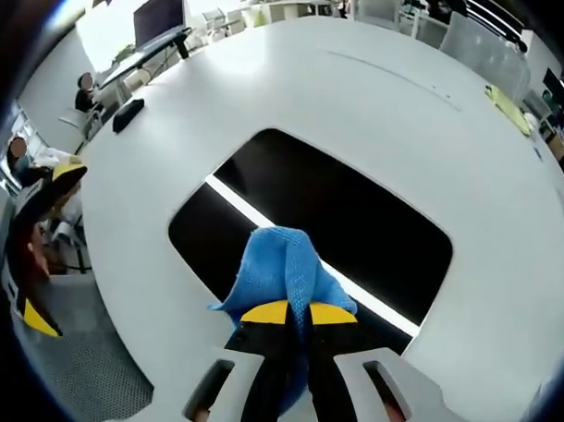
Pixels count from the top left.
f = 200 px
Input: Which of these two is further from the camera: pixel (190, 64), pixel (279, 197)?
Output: pixel (190, 64)
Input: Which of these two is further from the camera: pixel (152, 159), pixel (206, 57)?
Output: pixel (206, 57)
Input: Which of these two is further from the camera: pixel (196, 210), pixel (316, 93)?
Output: pixel (316, 93)
